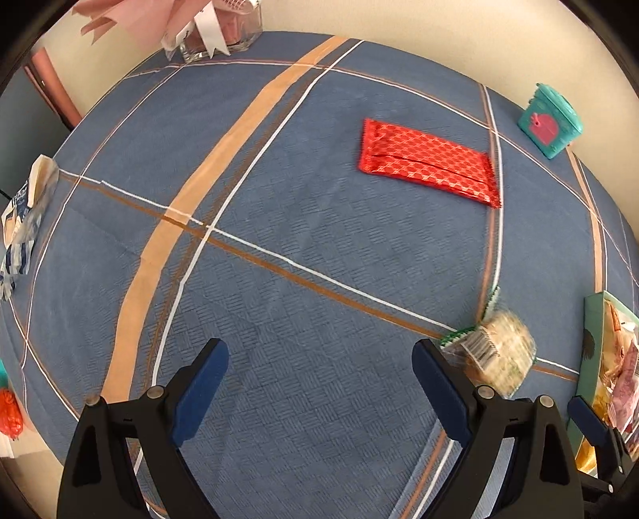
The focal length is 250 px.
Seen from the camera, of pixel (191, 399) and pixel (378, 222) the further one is pixel (378, 222).
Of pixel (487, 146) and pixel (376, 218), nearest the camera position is pixel (376, 218).
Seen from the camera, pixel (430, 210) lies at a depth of 157 mm.
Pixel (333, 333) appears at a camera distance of 135 mm.
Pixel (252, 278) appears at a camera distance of 142 mm.
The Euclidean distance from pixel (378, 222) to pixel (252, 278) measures 87 mm.
